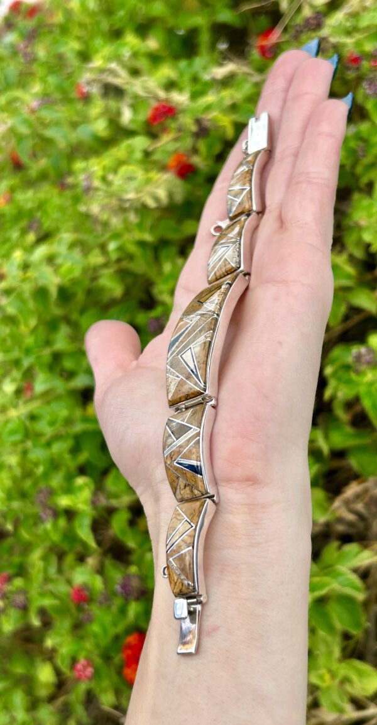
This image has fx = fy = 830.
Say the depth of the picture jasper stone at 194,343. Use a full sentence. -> The distance between the camera and the picture jasper stone at 194,343 comes out to 23 centimeters.
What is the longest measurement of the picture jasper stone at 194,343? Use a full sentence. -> The longest visible dimension of the picture jasper stone at 194,343 is 4 centimeters.
